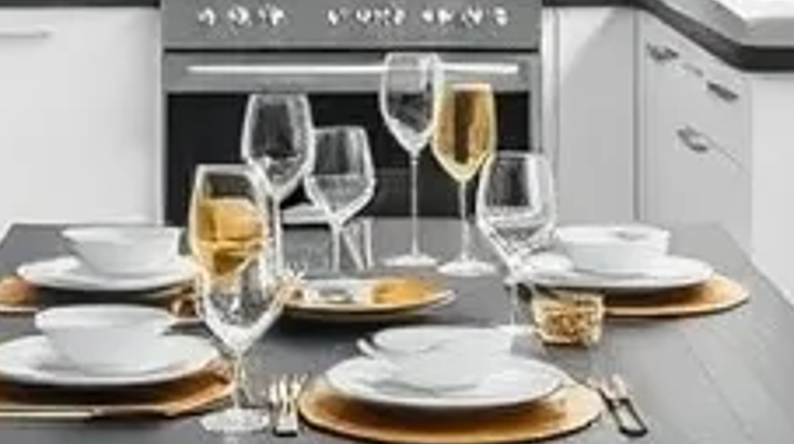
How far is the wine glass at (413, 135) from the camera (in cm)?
328.9
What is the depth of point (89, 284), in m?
3.31
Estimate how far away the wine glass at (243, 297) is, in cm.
276.0
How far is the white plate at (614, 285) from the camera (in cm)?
333.8
